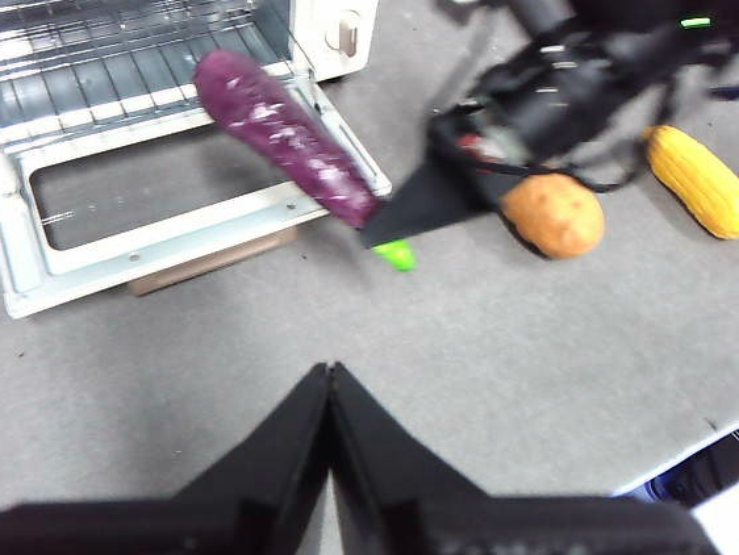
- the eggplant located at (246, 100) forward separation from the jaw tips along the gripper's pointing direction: 29.4 cm.
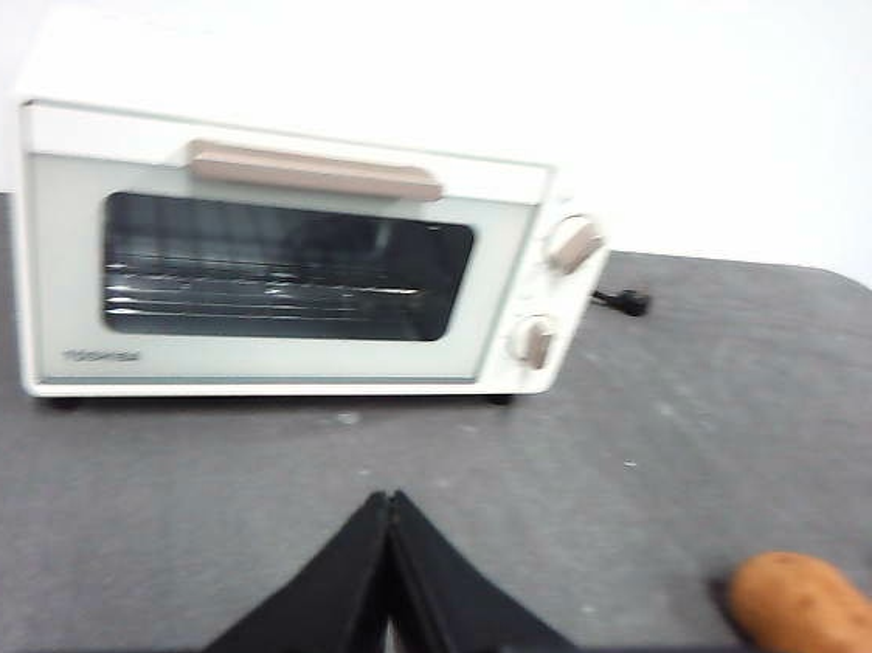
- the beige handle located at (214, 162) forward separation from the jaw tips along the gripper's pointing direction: 25.1 cm.
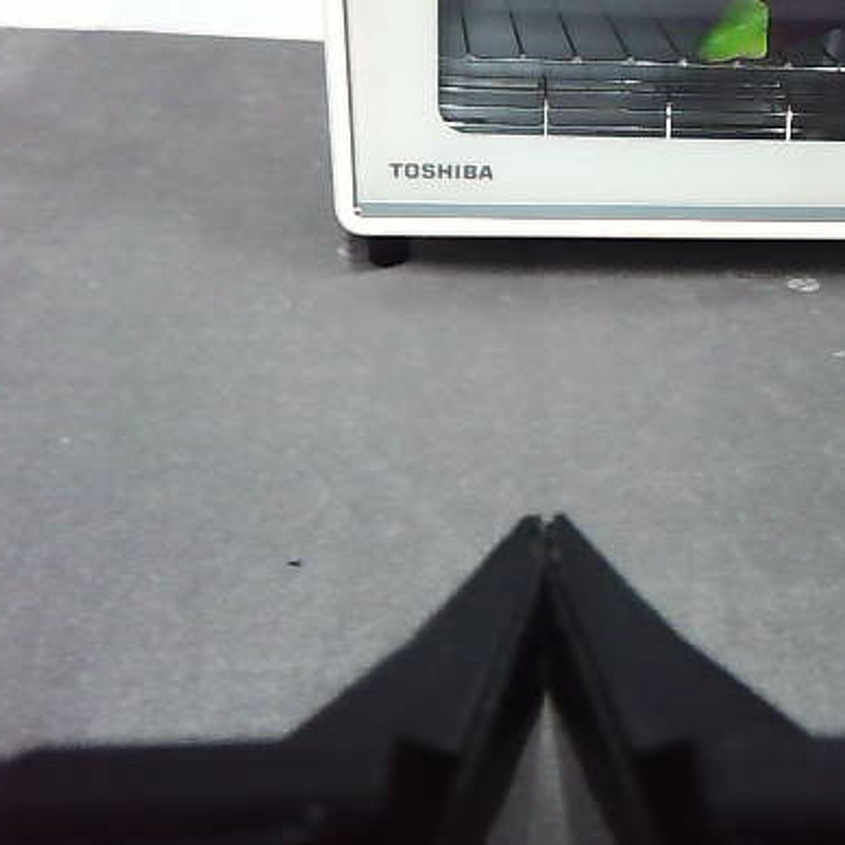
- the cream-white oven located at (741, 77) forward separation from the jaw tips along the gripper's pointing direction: 30.2 cm.
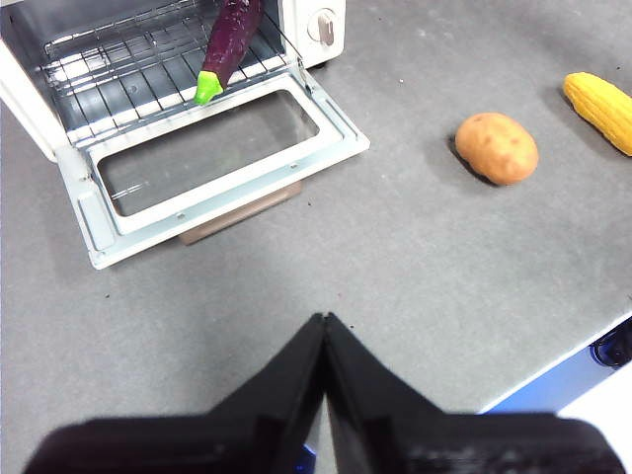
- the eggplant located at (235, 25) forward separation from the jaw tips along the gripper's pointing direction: 40.5 cm.
